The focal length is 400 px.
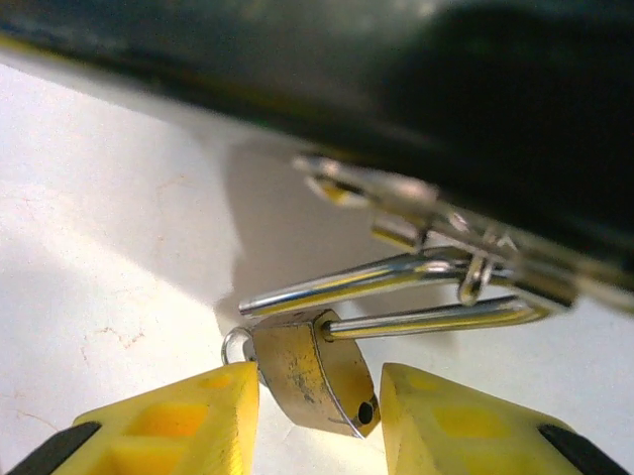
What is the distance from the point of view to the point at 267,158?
122mm

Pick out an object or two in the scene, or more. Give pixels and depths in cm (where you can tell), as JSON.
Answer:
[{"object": "thin silvery u-shaped shackle", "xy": [422, 320]}, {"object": "white worktop", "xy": [105, 228], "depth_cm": 15.5}]

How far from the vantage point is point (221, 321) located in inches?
5.04

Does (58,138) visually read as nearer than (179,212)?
No

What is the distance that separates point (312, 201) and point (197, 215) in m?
0.044

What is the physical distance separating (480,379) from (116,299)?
0.129 m

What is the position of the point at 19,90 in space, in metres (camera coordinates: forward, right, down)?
(0.187, -0.142, -0.070)

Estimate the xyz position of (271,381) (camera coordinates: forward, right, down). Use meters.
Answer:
(0.097, -0.011, 0.035)

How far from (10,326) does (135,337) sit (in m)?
0.085

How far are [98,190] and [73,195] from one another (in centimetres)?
1.7

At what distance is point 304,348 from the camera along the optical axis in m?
0.088

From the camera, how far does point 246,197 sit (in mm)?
125

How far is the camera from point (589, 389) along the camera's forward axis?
84mm

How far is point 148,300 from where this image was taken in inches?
5.63

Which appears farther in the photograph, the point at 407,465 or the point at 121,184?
the point at 121,184

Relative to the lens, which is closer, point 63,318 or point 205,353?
point 205,353

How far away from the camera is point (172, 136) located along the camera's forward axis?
14.0 cm

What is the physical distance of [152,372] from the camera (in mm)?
141
